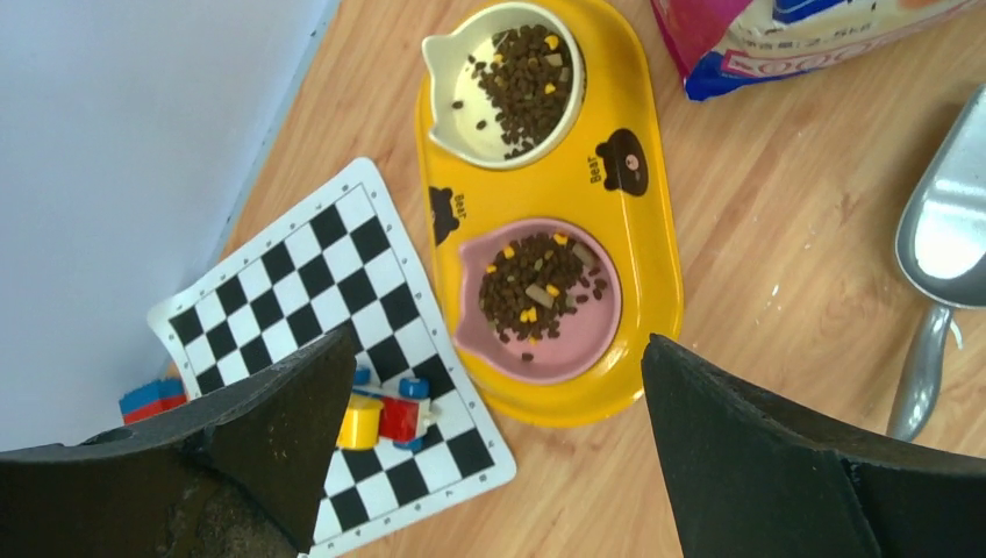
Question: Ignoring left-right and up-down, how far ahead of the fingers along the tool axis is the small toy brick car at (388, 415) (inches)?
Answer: 3.9 in

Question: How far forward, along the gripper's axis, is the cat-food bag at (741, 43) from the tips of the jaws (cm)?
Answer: 20.7 cm

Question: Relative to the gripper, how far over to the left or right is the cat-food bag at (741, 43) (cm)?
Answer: right by 13.8 cm

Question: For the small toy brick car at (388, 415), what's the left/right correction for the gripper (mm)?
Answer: left by 94 mm

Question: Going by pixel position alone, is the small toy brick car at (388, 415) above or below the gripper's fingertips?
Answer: below

